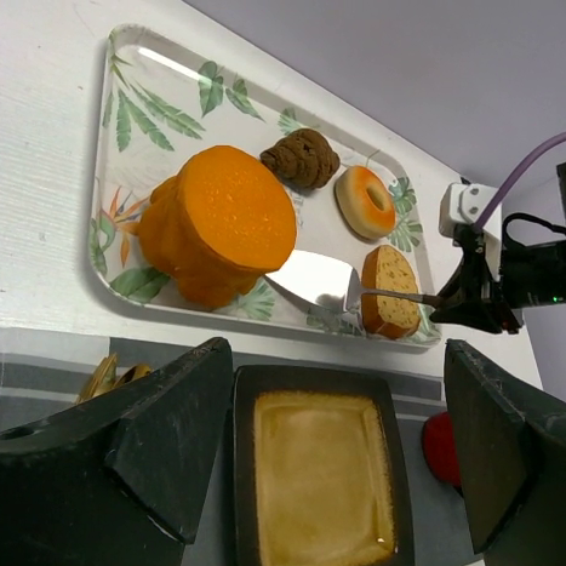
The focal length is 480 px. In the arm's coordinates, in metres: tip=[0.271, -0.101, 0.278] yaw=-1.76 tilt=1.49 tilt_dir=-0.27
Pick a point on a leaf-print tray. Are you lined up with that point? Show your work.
Leaf-print tray: pixel (172, 103)
Where the gripper would land, going straight down: (71, 474)
Gap right in the picture ≈ -0.016 m (as if seen from straight overhead; perspective puts the point's pixel right of the landing spot)
Gap up in the picture ≈ 0.359 m
Picture right, in the arm's axes = (cos(yaw), sin(yaw)) = (cos(-1.76), sin(-1.76)) = (-0.188, -0.982)
Picture up, in the arm's axes = (-sin(yaw), cos(yaw)) = (0.982, -0.188)
Move = gap right × picture right + gap up × picture up = -0.016 × (-0.188, -0.982) + 0.359 × (0.982, -0.188) = (0.356, -0.052) m
Goal = tip + move = (0.271, -0.101) + (0.356, -0.052) = (0.627, -0.153) m
Length of the move = √(0.356² + (-0.052)²) = 0.360 m
Lined up (within 0.02 m)? 0.360 ≥ 0.02, so no
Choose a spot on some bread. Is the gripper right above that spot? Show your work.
Bread: pixel (393, 318)
Where the gripper would land, going straight down: (71, 474)
Gap right in the picture ≈ 0.284 m
Gap up in the picture ≈ 0.215 m
Picture right, in the arm's axes = (cos(yaw), sin(yaw)) = (cos(-1.76), sin(-1.76)) = (-0.188, -0.982)
Picture up, in the arm's axes = (-sin(yaw), cos(yaw)) = (0.982, -0.188)
Move = gap right × picture right + gap up × picture up = 0.284 × (-0.188, -0.982) + 0.215 × (0.982, -0.188) = (0.158, -0.319) m
Goal = tip + move = (0.271, -0.101) + (0.158, -0.319) = (0.429, -0.420) m
Length of the move = √(0.158² + (-0.319)²) = 0.356 m
Lined up (within 0.02 m)? 0.356 ≥ 0.02, so no
